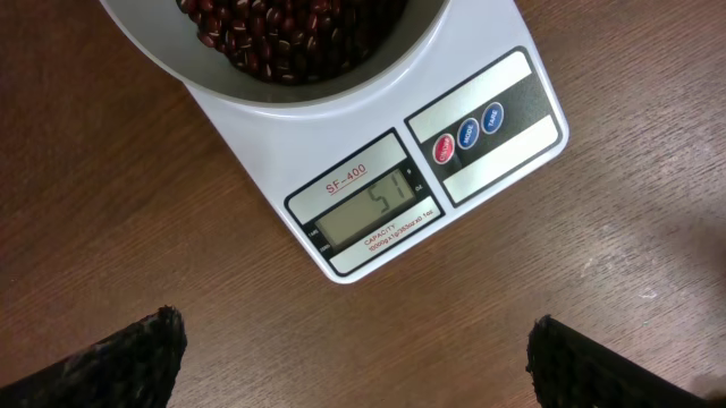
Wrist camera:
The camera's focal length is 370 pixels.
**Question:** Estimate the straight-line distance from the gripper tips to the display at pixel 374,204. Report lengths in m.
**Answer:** 0.106 metres

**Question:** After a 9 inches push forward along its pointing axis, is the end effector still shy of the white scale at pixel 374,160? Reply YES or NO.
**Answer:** NO

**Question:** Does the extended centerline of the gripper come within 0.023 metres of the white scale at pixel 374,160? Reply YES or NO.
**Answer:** YES

